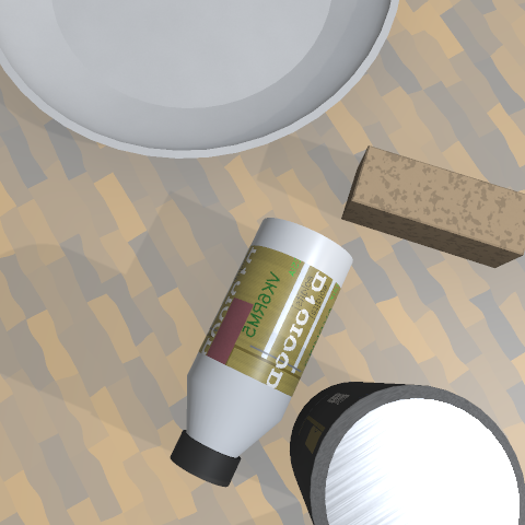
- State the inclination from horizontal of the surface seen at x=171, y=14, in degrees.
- around 0 deg
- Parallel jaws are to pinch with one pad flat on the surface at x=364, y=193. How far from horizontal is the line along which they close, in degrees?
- around 90 deg
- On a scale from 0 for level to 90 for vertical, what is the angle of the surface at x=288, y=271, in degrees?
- around 4 deg
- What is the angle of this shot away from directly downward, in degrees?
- around 11 deg
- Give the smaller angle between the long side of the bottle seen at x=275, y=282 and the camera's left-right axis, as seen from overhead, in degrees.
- around 65 deg
